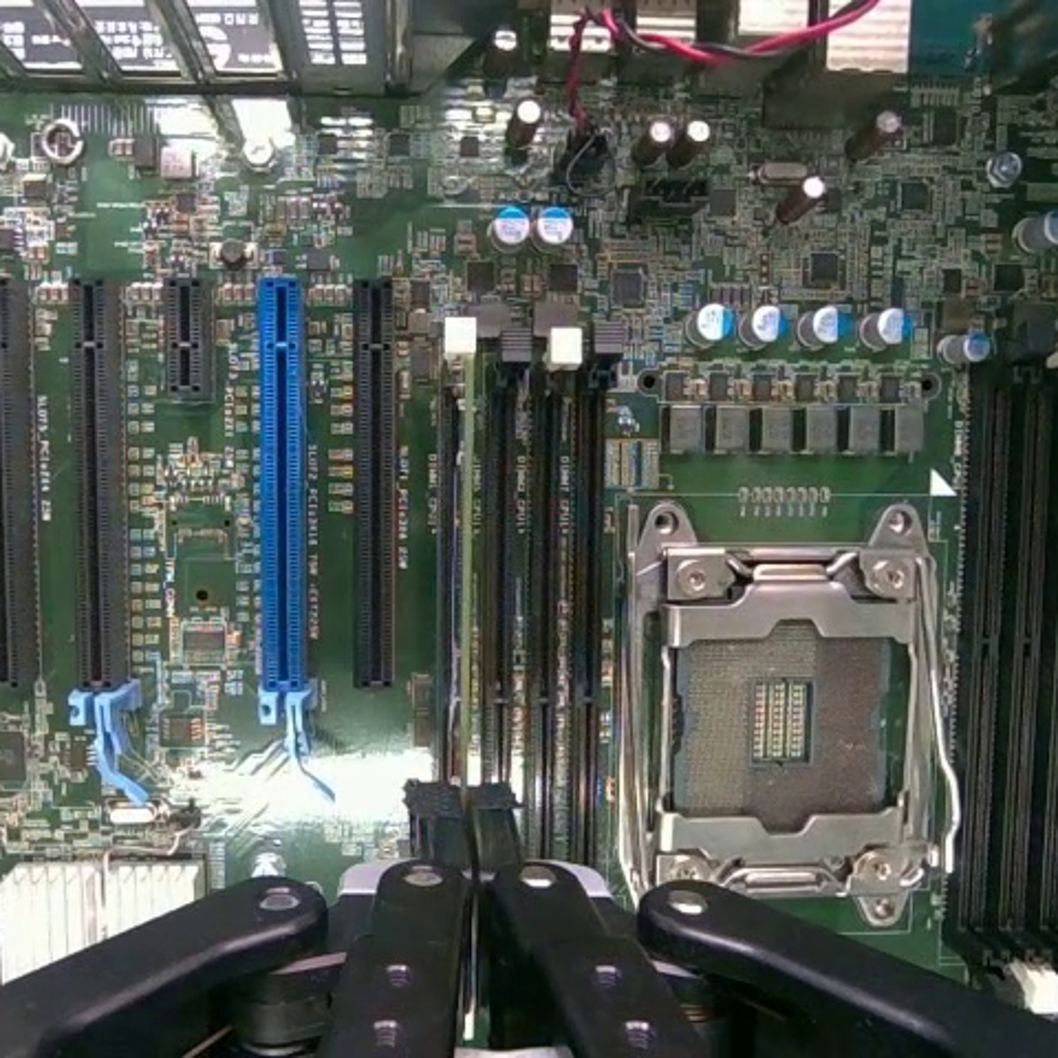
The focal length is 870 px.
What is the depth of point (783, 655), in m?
0.203
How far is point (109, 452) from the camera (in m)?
0.196
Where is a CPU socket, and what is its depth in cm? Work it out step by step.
Position in the image: (783, 726)
Edge pixels: (785, 896), (791, 546)
Span in the image = sqrt((791 - 785)^2 + (896 - 546)^2) = 350 px
Physical span: about 8.4 cm
Depth = focal length * physical span / span in the image = 870 * 8.4 / 350 = 20.9 cm
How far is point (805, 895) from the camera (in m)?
0.206
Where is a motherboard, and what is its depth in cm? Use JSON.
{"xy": [263, 468], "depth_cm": 19.2}
